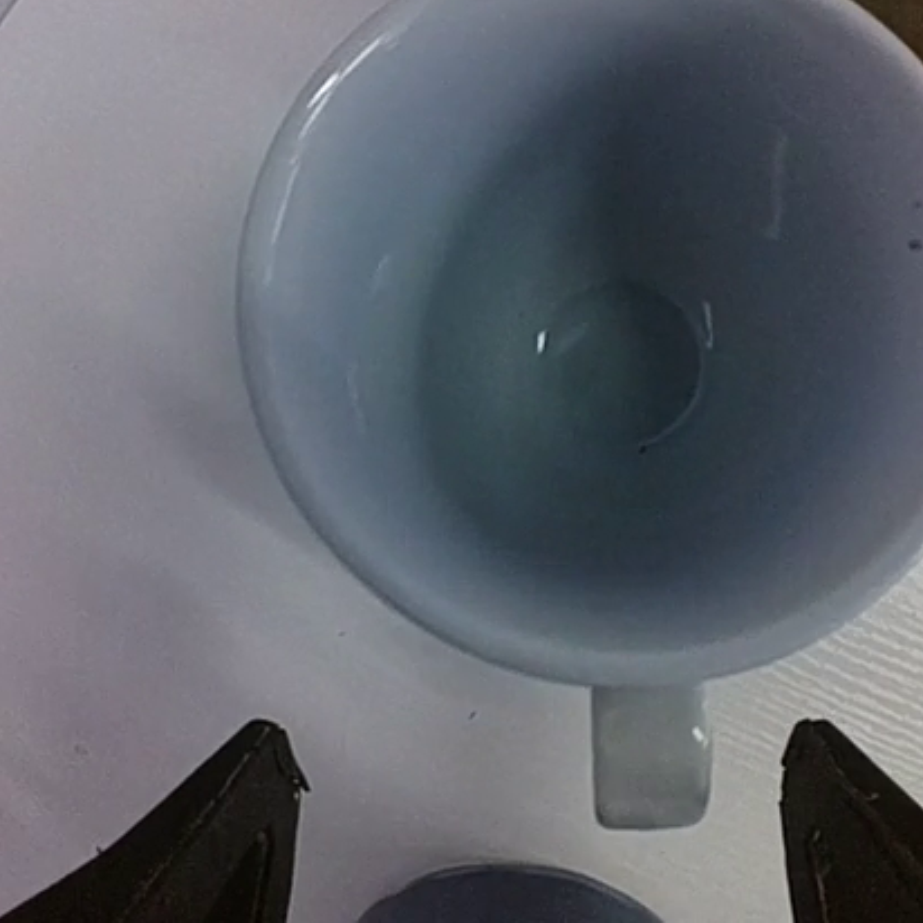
Input: Straight-line distance, gripper fingertips to the mug seen at (693,211)?
(A) 17cm
(B) 9cm
Output: (B) 9cm
